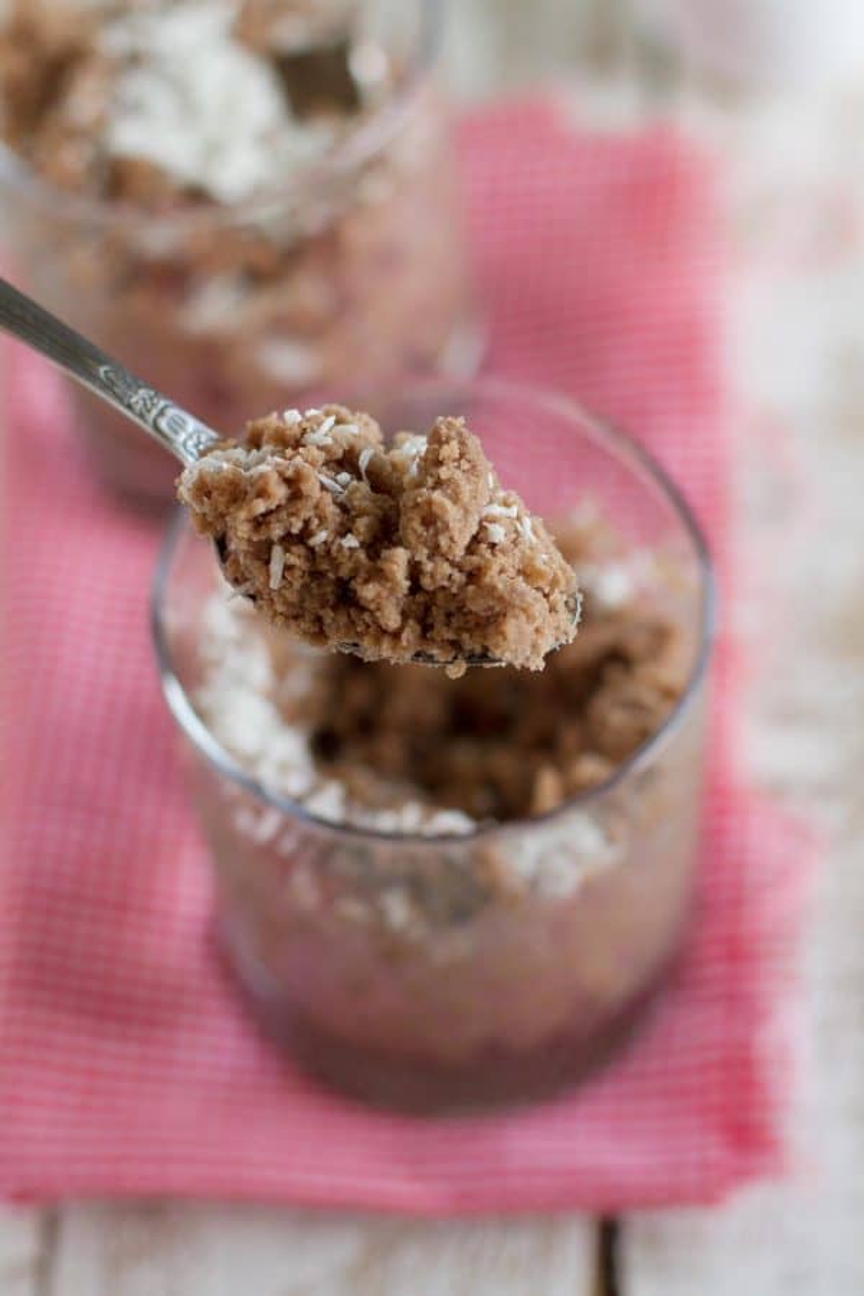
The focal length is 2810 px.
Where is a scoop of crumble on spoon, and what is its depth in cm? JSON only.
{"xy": [383, 540], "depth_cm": 33.1}
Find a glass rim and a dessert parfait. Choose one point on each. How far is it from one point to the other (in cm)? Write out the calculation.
Glass rim: pixel (478, 831), depth: about 37.3 cm
Dessert parfait: pixel (426, 776), depth: about 41.4 cm
Offset in the image plane: about 0.9 cm
Depth offset = 41.4 - 37.3 = 4.1 cm
Straight-line distance = sqrt(offset in the image plane^2 + depth offset^2) = sqrt(0.9^2 + 4.1^2) = 4.2 cm
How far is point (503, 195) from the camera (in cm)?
50.7
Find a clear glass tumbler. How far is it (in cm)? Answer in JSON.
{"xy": [488, 894], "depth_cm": 38.3}
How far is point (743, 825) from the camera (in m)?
0.437
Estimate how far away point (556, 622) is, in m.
0.332
